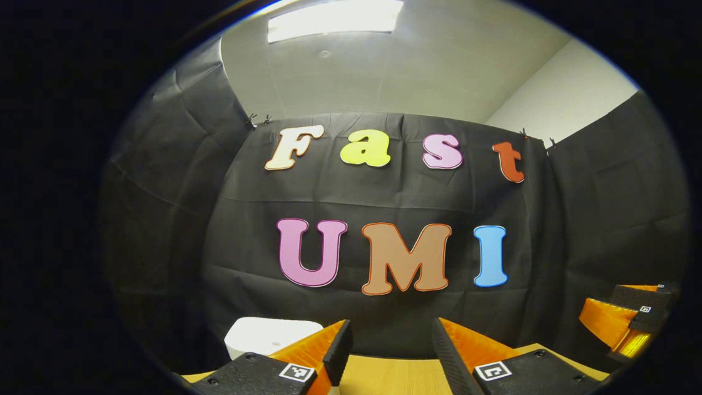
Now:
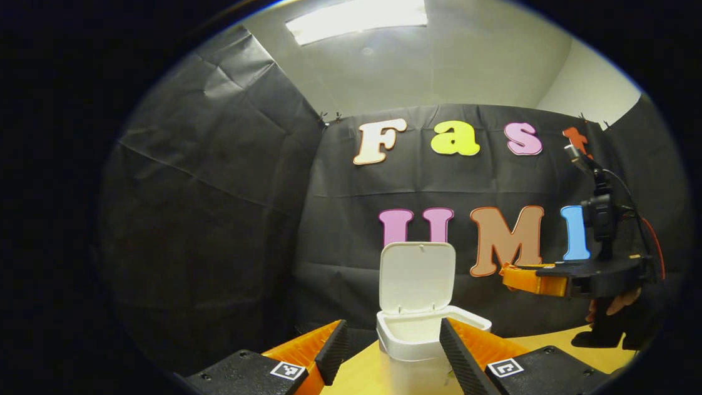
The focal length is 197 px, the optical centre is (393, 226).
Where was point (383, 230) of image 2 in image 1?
[279, 239]
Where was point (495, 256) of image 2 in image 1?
[390, 275]
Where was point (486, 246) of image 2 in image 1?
[379, 264]
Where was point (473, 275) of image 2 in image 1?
[365, 293]
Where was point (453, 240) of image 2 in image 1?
[345, 255]
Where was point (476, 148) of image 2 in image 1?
[386, 159]
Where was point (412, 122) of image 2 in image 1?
[329, 129]
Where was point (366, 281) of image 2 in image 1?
[262, 288]
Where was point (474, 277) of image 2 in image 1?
[367, 295]
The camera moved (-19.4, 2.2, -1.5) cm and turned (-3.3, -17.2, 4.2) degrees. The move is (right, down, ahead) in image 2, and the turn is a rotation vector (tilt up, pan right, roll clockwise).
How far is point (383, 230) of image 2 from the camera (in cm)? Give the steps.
In image 1: (279, 239)
Lens distortion: too large to triangulate
Depth by eye ≈ 84.6 cm
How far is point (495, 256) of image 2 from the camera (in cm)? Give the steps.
In image 1: (390, 275)
Lens distortion: too large to triangulate
Depth by eye ≈ 69.8 cm
